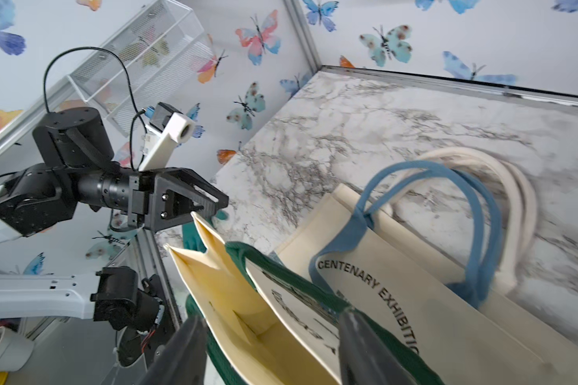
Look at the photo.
Operator: Estimate the distance from the fingertips to the long blue strap seen at (472, 288).
Robot: roughly 34.2 centimetres
